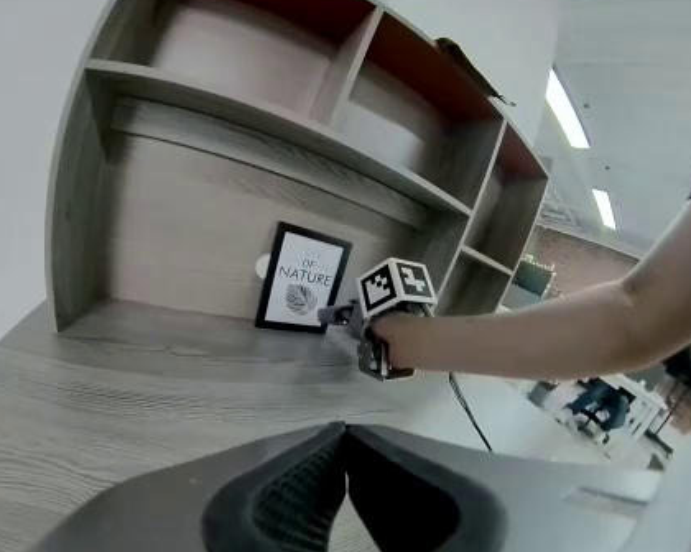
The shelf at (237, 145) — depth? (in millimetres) 358
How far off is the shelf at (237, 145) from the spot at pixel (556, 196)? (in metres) 4.871
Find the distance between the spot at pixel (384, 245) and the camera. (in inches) 21.7
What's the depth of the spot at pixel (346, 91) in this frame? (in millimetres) 288
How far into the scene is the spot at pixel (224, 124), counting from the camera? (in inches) 13.2
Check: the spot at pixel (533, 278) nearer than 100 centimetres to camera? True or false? False
